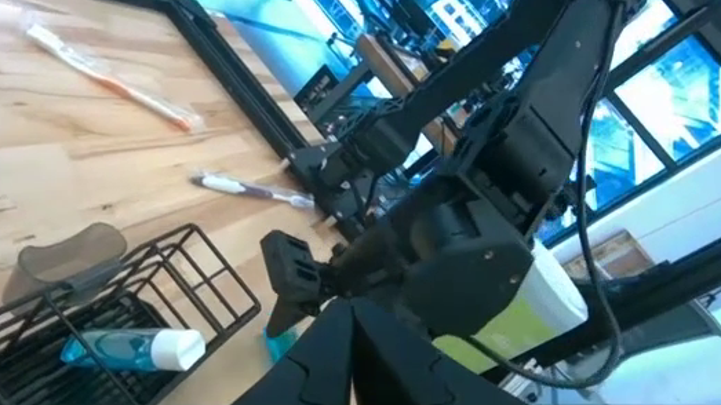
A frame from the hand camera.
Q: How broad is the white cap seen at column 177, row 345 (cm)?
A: 2.9 cm
